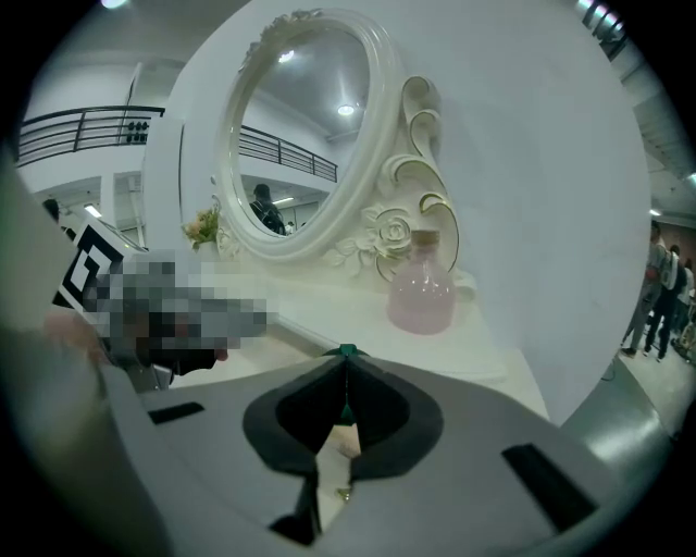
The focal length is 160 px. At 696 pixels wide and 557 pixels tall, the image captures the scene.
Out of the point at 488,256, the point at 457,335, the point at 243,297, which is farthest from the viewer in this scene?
the point at 243,297

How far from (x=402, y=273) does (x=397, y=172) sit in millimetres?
132

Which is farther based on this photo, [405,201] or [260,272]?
[260,272]

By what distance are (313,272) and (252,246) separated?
183 mm

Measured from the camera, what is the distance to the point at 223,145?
0.34 meters

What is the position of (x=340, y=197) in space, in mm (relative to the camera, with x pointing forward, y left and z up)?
(227, 10, 116)

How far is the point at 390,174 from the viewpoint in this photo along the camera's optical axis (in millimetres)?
191

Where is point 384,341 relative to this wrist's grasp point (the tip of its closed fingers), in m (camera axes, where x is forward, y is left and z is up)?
(0.047, -0.043, -0.011)

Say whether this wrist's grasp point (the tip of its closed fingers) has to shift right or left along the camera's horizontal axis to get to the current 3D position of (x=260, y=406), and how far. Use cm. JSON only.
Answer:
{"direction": "left", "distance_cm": 2.7}

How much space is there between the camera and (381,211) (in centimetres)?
21.7

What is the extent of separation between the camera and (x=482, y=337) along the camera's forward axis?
0.443ft

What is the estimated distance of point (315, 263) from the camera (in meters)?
0.30

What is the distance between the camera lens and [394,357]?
132 mm

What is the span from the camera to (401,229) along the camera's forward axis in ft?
0.65

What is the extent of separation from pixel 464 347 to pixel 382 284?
0.14m

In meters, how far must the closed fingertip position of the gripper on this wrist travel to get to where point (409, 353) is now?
0.07

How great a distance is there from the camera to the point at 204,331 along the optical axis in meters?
0.10

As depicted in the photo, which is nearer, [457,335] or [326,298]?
[457,335]

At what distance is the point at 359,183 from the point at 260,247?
10.48 inches

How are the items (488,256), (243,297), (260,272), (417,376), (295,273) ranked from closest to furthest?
(417,376)
(488,256)
(243,297)
(295,273)
(260,272)

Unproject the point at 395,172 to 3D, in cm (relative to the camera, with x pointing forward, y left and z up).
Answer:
(18.6, -6.1, 13.4)

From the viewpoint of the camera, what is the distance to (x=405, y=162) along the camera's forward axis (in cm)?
17.7

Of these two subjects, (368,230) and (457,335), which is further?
(368,230)

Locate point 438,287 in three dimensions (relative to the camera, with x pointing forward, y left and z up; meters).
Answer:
(0.147, -0.088, -0.011)

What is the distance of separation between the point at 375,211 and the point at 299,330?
0.19 metres

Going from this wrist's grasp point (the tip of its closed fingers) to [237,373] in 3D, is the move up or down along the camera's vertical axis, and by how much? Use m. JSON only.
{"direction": "down", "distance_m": 0.102}

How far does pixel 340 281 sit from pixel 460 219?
21.4 centimetres
